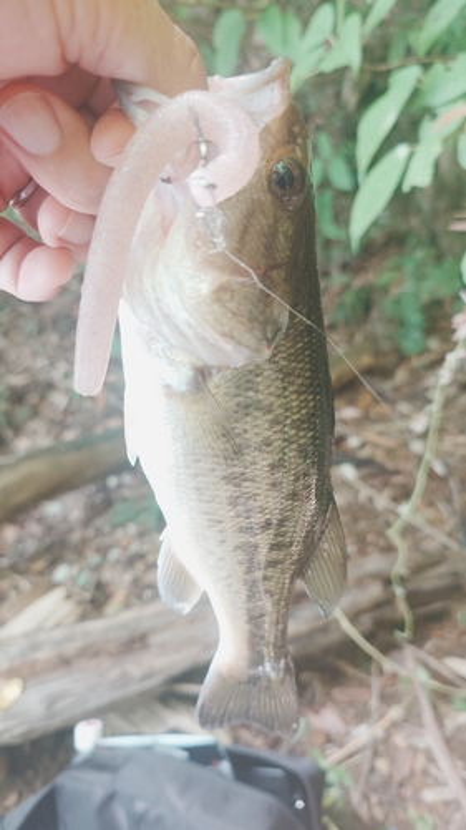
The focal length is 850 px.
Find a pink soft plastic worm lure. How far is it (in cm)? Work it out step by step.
Location: (135, 198)
Endpoints: (75, 387), (218, 98)
Apparent span = √((218 - 75)² + (387 - 98)²) = 322 px
Actual span ≈ 11.2 cm
Distance = focal length · actual span / apparent span = 850 · 11.2 / 322 = 29.6 cm
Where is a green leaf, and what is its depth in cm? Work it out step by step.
Location: (383, 115)
Endpoints: (359, 176), (415, 65)
Apparent span = √((415 - 359)² + (176 - 65)²) = 124 px
Actual span ≈ 6.8 cm
Distance = focal length · actual span / apparent span = 850 · 6.8 / 124 = 46.6 cm
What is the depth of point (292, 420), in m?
0.380
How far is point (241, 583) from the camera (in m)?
0.426
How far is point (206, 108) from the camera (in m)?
0.286
